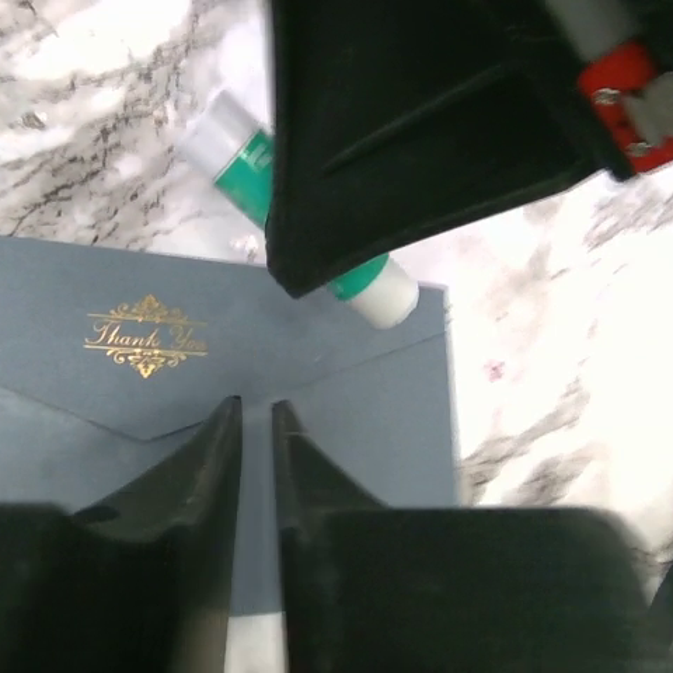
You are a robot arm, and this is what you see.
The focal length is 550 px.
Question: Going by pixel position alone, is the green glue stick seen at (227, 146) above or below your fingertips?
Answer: The green glue stick seen at (227, 146) appears above the fingertips in the photo.

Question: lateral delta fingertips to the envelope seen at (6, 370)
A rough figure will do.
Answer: Roughly 7 centimeters left.

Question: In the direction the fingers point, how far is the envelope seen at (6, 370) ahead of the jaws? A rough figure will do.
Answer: Approximately 1 centimeter.

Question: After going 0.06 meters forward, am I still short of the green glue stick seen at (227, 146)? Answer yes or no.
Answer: no

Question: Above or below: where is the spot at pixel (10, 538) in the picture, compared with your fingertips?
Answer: In the picture, the spot at pixel (10, 538) is below the fingertips.

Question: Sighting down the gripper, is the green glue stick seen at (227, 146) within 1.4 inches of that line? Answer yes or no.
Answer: no

